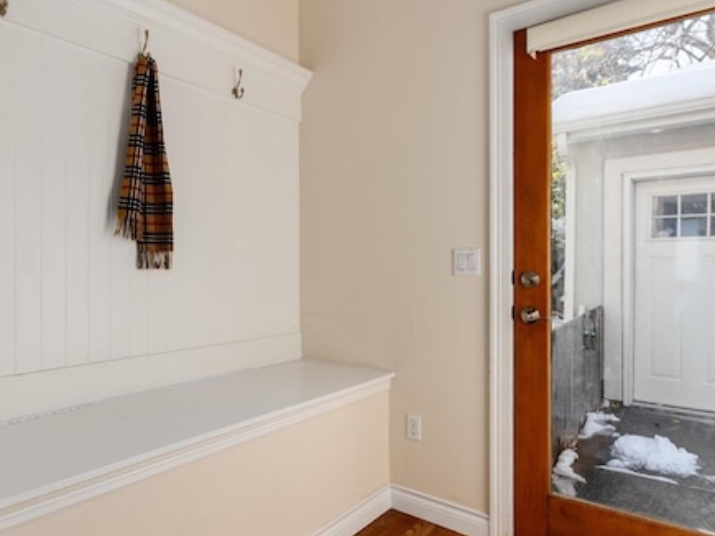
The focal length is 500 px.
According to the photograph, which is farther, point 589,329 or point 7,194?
point 589,329

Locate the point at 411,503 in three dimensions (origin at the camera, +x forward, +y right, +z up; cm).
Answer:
(233, 25, -109)

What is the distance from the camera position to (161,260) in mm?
1964

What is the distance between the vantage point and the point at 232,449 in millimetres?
1634

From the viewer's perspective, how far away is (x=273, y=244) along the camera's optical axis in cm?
257

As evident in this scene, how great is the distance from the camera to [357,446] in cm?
222

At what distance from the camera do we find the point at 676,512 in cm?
179

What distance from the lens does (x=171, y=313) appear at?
2.09 m

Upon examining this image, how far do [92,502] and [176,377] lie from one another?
2.76 feet

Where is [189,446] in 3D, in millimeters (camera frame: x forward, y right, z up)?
(1484, -505, -535)

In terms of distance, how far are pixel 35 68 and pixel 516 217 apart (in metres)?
1.84

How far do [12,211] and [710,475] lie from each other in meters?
2.49

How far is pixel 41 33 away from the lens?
166cm

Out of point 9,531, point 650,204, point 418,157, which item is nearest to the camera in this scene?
point 9,531

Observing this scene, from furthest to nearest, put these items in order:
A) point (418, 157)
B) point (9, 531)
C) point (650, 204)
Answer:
point (418, 157) → point (650, 204) → point (9, 531)

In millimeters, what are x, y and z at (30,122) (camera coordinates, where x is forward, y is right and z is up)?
(1650, -1101, 488)

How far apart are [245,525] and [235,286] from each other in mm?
1057

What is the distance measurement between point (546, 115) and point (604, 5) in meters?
0.41

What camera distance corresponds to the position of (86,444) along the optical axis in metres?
1.40

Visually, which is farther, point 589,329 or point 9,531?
point 589,329

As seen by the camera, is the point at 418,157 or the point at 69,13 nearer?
the point at 69,13

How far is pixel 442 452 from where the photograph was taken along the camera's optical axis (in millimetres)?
2254

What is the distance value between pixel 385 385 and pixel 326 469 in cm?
50
